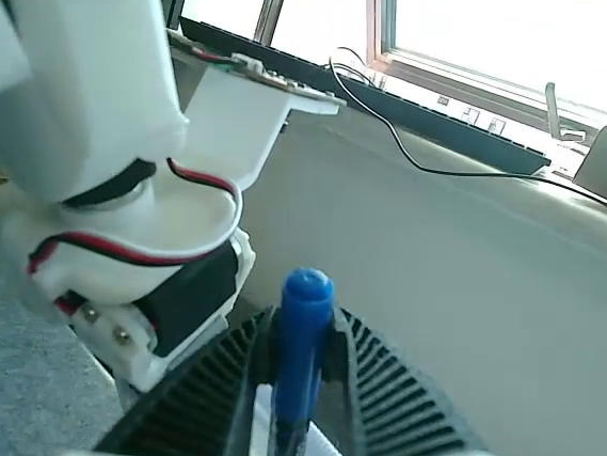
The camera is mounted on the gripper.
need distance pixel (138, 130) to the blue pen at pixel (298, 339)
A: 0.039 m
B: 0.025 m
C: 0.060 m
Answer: C
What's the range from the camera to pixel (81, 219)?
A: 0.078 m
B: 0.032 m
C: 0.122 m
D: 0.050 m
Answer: C
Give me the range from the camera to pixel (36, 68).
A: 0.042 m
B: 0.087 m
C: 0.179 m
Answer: B
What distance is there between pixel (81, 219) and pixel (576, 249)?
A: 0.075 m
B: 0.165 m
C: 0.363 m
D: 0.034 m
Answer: C
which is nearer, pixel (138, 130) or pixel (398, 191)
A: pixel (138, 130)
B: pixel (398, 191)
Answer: A
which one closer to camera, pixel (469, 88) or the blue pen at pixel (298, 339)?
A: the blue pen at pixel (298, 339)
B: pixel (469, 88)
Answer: A
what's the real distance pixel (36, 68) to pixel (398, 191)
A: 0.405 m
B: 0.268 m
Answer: A
